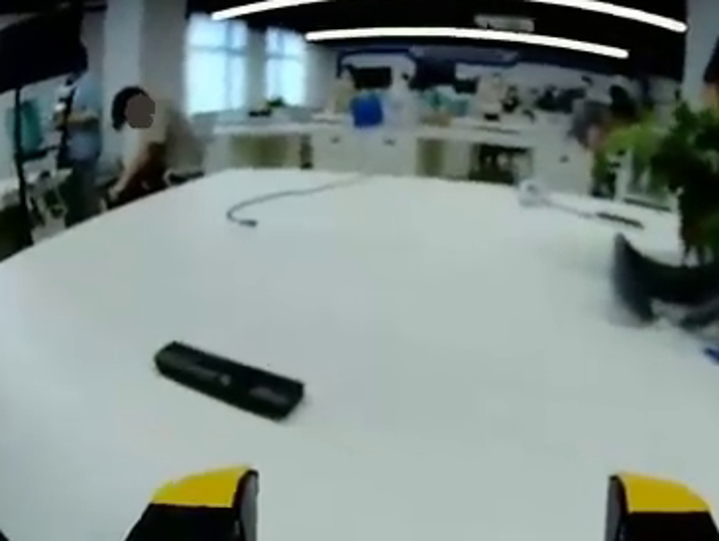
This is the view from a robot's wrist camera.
Q1. Determine the distance from pixel (222, 199) to pixel (285, 443). Answer in m.
A1. 0.750 metres

Q2. Depth-wise, pixel (222, 199) or pixel (364, 48): which comes first?
A2. Pixel (222, 199)

Q3. Tell me how far into the scene pixel (69, 325) sits, measured from the camera. Answer in m.
A3. 0.412 metres

Q4. Let me check the distance from pixel (69, 325) to pixel (364, 48). Answer in m.
A4. 4.852 metres

